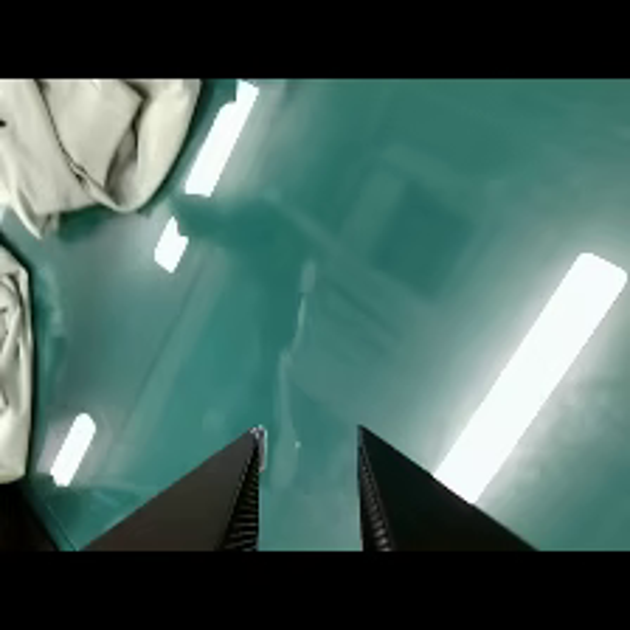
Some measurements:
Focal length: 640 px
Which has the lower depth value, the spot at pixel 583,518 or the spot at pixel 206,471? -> spot at pixel 206,471
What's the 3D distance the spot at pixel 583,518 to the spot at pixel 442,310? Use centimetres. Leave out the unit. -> 13.6
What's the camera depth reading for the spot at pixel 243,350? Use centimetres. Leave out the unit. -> 49.1
